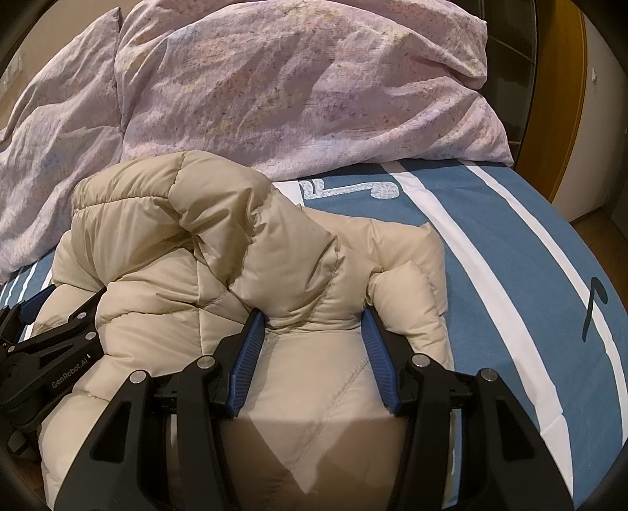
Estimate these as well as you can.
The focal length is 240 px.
For this image, is the camera closer to the spot at pixel 517,241 or not, when compared with the spot at pixel 112,311? True or false?
Answer: False.
What's the depth of the spot at pixel 421,76 in this frame?
Answer: The camera is 8.0 inches from the spot at pixel 421,76.
Say the depth of the spot at pixel 108,297.
Answer: About 3.4 inches.
